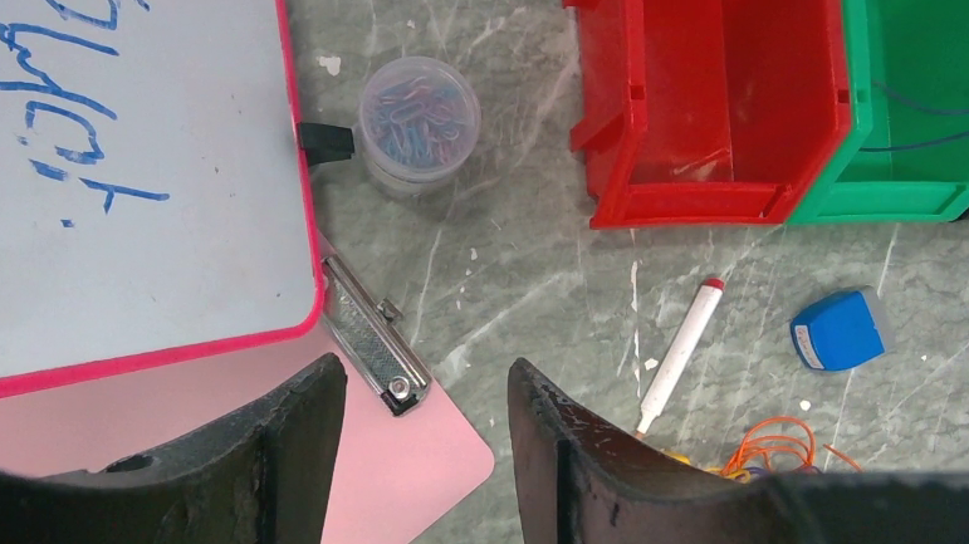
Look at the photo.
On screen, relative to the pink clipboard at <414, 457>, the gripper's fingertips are higher.
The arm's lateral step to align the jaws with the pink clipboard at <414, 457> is 1.3 centimetres to the left.
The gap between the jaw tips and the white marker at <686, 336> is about 23.5 centimetres.
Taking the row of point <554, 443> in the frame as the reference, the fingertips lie above it.
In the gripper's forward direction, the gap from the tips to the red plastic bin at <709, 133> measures 22.2 centimetres.
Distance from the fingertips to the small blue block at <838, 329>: 30.9 centimetres.
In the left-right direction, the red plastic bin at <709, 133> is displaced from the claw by 17.1 centimetres to the right.
